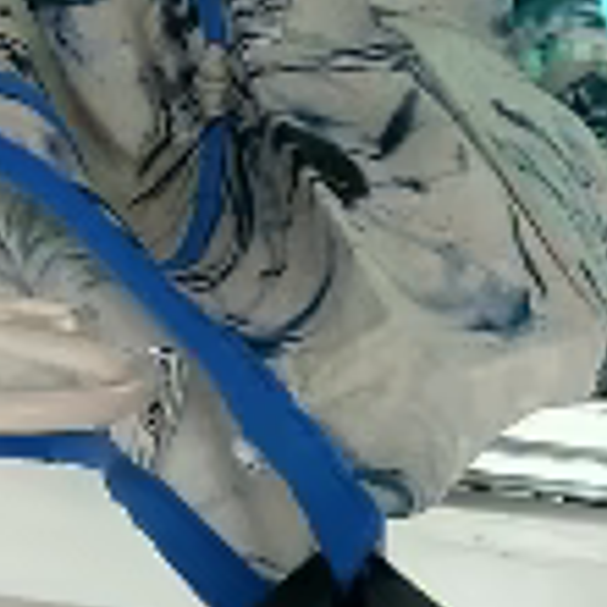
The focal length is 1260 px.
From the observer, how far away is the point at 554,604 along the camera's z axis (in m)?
0.45

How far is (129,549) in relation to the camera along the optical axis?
482 mm

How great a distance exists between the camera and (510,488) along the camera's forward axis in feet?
1.48

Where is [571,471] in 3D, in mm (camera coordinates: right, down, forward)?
(95, 60, 445)

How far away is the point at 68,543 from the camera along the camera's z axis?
0.49m

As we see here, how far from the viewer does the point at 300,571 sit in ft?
0.49

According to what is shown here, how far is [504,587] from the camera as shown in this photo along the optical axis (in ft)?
1.50

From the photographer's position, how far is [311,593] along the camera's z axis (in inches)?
5.57

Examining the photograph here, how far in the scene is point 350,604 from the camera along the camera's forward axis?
5.49 inches

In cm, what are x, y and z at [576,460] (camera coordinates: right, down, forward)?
(9.7, 5.5, 44.3)

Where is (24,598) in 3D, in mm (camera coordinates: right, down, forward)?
(-111, 117, 497)

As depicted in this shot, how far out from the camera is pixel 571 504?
44.7cm
